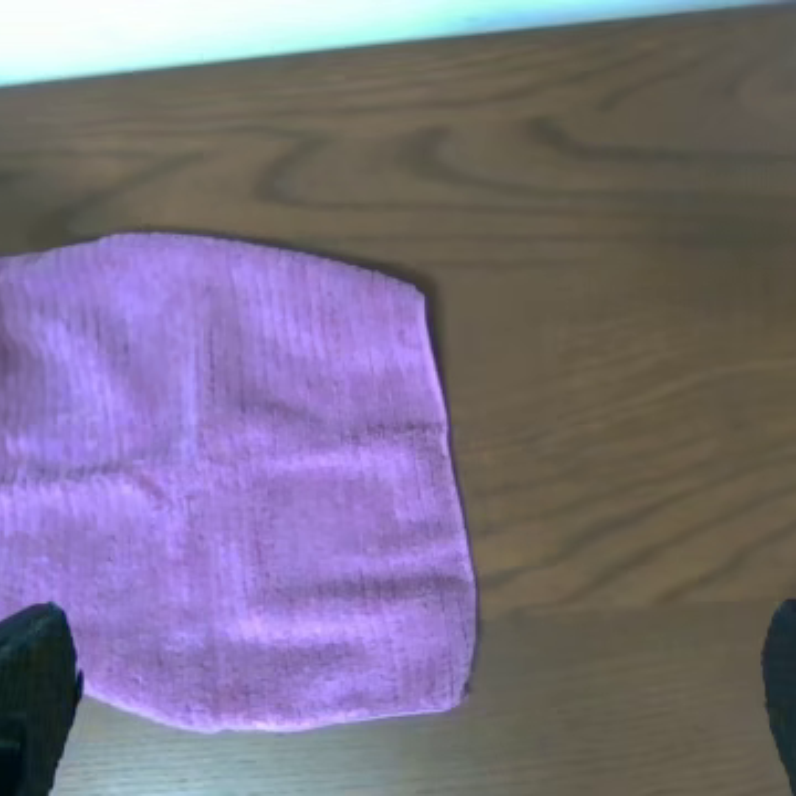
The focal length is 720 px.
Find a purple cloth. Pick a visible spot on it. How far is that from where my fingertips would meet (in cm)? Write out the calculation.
Where the fingertips would meet: at (407, 658), depth ≈ 9.5 cm
Purple cloth: at (182, 476), depth ≈ 39.3 cm
Ahead = object depth - fingertip depth = 39.3 - 9.5 = 29.8 cm
Right of the fingertips ≈ -12.4 cm
Down from the fingertips ≈ 1.0 cm
Total distance = sqrt(ahead^2 + right^2 + down^2) = sqrt(29.8^2 + (-12.4)^2 + 1.0^2) = 32.3 cm
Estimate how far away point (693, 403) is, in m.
0.389
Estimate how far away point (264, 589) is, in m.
0.380
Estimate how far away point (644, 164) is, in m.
0.423
